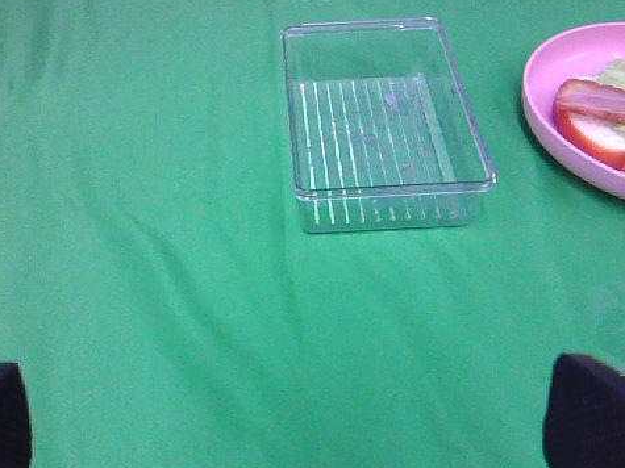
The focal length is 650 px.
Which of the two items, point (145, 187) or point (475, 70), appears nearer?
point (145, 187)

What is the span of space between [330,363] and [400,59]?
0.963 ft

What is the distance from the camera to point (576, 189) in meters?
0.494

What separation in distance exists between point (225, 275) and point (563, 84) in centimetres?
31.4

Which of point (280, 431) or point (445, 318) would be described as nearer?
point (280, 431)

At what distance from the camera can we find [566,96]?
51.8cm

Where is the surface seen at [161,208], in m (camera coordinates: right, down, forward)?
(-0.112, -0.019, 0.475)

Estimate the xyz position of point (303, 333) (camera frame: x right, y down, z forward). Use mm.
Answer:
(-6, 63, 410)

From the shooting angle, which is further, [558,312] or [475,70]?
[475,70]

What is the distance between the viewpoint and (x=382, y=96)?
56.0 cm

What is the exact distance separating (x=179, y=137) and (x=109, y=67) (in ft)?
0.387

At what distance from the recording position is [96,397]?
1.248ft

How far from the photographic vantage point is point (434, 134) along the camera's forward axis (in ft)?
1.734

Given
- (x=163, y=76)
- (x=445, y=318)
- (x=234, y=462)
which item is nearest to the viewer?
(x=234, y=462)

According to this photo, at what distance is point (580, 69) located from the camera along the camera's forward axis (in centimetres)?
57.1

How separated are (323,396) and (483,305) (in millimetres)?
123

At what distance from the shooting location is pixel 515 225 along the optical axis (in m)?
0.470

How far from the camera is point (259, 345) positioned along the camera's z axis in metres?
0.404

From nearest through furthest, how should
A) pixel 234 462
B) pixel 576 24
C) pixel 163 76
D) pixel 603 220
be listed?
pixel 234 462
pixel 603 220
pixel 163 76
pixel 576 24

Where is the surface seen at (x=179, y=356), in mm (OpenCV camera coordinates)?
(-82, 76, 398)

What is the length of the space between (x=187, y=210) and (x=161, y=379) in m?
0.135

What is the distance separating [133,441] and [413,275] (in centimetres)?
20.6

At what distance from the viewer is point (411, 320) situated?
418 millimetres
